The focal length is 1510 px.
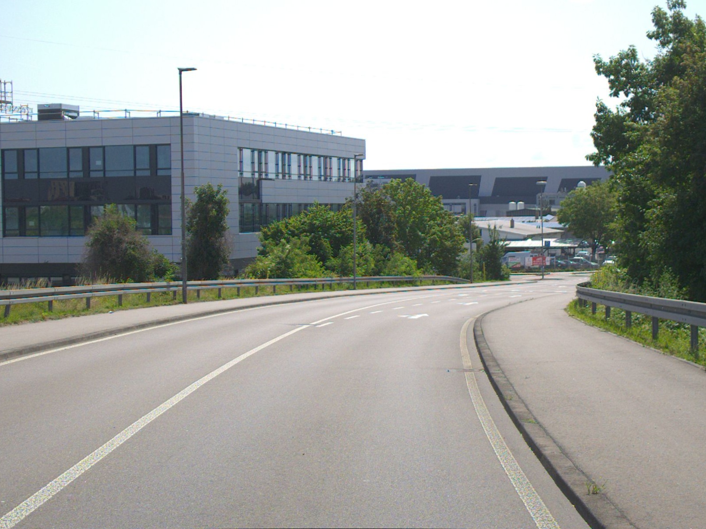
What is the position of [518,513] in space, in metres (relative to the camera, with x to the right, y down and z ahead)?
(0.97, 1.44, 8.83)

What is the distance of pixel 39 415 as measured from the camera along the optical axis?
549 inches

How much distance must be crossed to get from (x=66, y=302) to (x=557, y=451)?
27.1 meters

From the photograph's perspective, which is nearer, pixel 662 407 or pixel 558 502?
pixel 558 502

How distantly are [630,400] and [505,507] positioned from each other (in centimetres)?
585

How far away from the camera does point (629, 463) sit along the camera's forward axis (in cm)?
1034

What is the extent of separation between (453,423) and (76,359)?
364 inches

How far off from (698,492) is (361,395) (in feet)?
24.6

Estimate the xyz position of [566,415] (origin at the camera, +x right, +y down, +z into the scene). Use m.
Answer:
(1.92, 1.35, 13.65)

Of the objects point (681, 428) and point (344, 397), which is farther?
point (344, 397)

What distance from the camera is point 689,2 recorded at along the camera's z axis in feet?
165

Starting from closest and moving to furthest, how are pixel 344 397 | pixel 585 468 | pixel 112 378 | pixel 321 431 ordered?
pixel 585 468 < pixel 321 431 < pixel 344 397 < pixel 112 378

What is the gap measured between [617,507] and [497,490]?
4.02 ft

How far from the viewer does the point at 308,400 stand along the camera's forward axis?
1574cm

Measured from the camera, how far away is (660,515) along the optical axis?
8.35 meters

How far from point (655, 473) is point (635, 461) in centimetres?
63

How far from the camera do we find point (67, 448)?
11.7m

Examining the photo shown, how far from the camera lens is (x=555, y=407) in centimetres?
1419

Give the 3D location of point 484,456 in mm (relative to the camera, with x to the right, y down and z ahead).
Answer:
(995, 1446, 11475)

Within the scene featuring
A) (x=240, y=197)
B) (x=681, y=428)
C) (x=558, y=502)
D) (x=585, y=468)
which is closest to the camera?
(x=558, y=502)

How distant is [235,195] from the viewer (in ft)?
234

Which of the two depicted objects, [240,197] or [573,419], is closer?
[573,419]

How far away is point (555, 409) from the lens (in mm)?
14133
